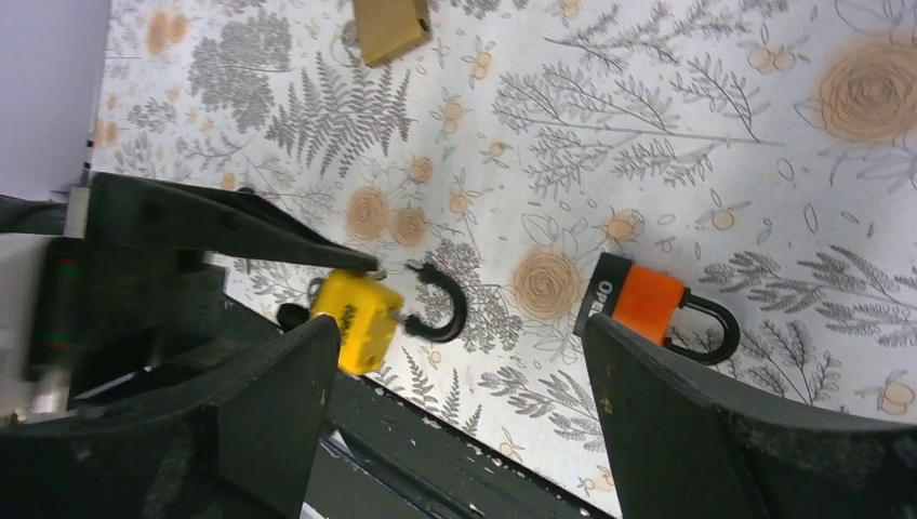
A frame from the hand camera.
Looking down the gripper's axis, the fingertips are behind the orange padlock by 5 centimetres.
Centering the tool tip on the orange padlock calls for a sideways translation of 8 centimetres right.
